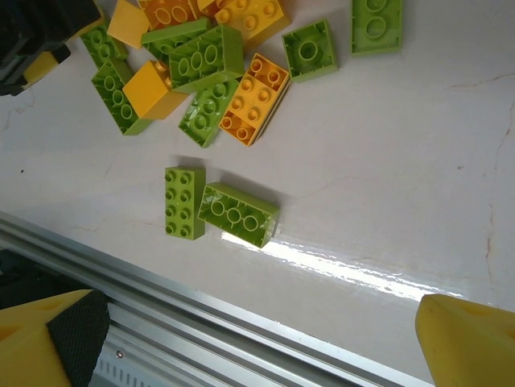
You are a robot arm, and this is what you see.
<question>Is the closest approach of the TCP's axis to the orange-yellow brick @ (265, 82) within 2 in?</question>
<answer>yes</answer>
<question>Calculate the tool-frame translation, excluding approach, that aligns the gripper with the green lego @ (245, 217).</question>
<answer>left by 11 mm, then down by 61 mm</answer>
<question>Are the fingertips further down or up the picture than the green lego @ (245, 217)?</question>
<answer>down</answer>
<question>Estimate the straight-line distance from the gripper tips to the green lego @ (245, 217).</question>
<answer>165 mm</answer>
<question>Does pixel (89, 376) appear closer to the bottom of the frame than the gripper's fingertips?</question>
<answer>yes</answer>
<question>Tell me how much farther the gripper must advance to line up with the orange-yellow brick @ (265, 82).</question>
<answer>183 mm</answer>
